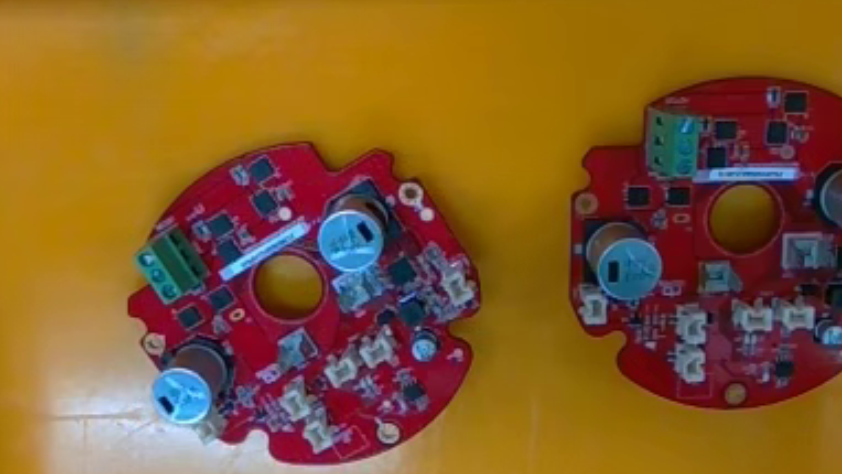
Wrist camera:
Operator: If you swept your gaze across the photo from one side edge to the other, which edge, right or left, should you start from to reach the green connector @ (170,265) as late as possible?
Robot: right
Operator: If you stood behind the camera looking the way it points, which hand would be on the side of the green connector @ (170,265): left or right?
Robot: left
